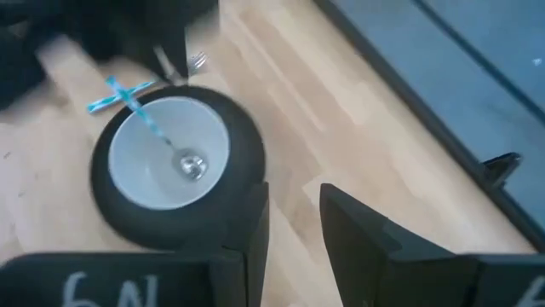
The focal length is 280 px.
the spot at <496, 88> distance to camera ... 151 centimeters
camera range gap the spoon at <140, 110> over the spot at <31, 69> ... 23 centimeters
the spot at <117, 25> camera distance ... 17 centimeters
viewer distance to the spot at <109, 119> ... 45 centimeters
the spot at <490, 18> range from camera ... 169 centimeters
the spot at <331, 29> depth estimate ... 54 centimeters
